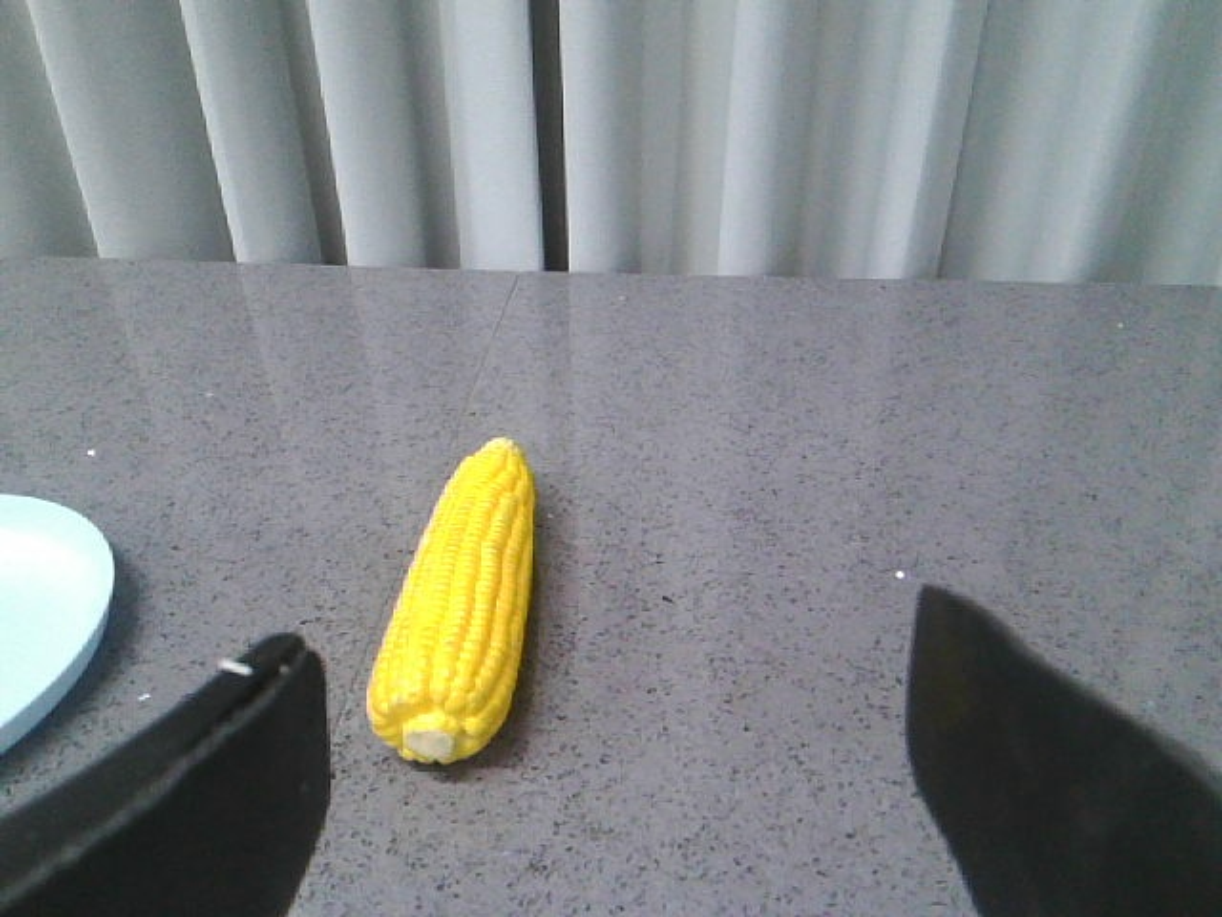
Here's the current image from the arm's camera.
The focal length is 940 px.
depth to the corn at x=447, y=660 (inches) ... 12.8
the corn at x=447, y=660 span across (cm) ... 4.8
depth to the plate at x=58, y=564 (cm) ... 42.2
